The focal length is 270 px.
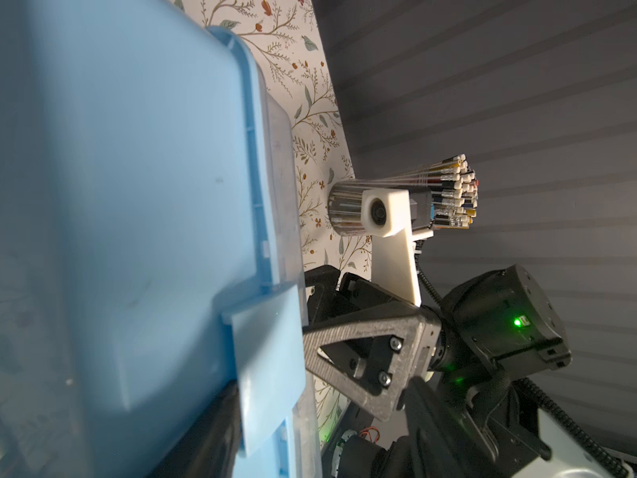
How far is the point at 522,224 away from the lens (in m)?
0.42

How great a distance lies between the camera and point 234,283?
94 mm

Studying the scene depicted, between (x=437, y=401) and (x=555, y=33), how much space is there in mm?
443

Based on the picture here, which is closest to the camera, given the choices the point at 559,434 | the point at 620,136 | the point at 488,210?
the point at 559,434

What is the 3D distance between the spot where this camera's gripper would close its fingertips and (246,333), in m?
0.03

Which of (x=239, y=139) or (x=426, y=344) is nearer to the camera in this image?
(x=239, y=139)

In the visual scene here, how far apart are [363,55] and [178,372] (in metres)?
0.51

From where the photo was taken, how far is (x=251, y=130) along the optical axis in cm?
10.9

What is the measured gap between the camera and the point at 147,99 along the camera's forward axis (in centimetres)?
7.6

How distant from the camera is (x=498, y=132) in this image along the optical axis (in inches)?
15.25

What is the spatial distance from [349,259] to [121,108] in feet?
1.32

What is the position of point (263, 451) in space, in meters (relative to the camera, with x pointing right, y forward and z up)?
(-0.021, 0.102, -0.075)

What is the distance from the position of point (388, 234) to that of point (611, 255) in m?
0.41

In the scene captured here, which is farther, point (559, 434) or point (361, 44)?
point (361, 44)

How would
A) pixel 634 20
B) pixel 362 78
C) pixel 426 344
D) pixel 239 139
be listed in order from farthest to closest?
pixel 362 78, pixel 634 20, pixel 426 344, pixel 239 139

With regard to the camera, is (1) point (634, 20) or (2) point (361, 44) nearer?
(1) point (634, 20)

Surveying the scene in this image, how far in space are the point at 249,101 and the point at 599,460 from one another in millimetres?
311

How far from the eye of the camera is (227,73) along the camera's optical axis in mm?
102

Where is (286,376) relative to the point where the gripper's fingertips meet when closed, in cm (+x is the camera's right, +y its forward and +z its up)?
(-1.4, 1.6, -0.2)

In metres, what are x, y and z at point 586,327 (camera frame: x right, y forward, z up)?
(0.433, 0.422, -0.133)

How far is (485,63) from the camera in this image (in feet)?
1.20

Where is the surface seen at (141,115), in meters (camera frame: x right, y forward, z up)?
(-0.048, 0.074, 0.031)

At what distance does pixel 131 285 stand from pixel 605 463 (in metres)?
0.31

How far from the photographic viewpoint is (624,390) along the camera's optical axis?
427mm

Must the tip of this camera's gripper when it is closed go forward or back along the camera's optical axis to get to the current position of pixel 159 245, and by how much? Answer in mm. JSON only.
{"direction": "back", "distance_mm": 17}

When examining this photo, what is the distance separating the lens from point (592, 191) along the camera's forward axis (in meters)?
0.35

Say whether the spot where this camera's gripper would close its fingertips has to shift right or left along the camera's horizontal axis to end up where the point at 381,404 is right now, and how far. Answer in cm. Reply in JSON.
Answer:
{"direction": "right", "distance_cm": 3.6}
